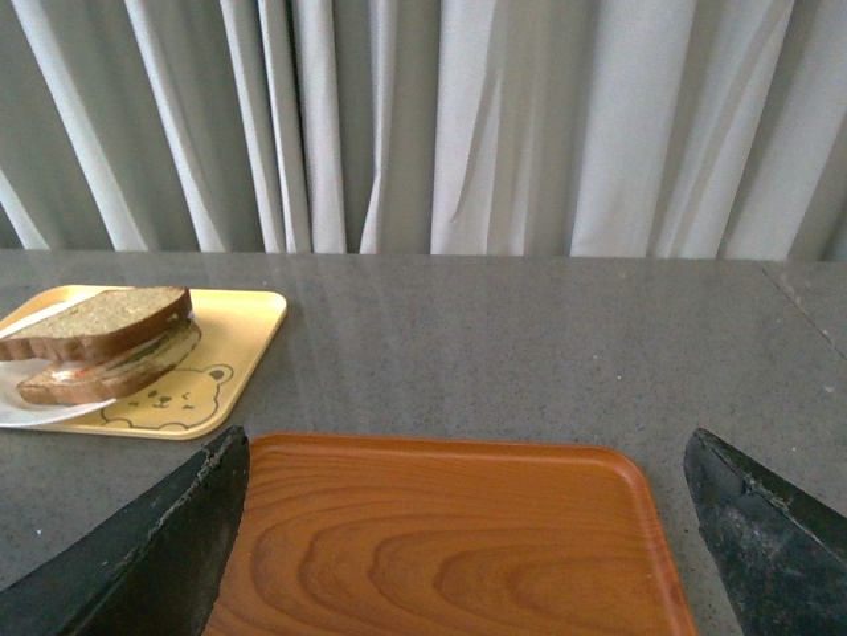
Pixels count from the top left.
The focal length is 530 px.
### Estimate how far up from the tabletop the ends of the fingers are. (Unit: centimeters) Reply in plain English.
I'd estimate 24.2 cm.

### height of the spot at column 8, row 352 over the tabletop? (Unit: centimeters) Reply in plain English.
Its height is 5.4 cm.

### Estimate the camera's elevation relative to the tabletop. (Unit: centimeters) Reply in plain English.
The camera is at 31.7 cm.

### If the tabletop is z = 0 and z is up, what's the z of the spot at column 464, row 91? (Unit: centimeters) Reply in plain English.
Its height is 20.8 cm.

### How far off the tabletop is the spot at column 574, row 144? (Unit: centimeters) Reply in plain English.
Its height is 14.2 cm.

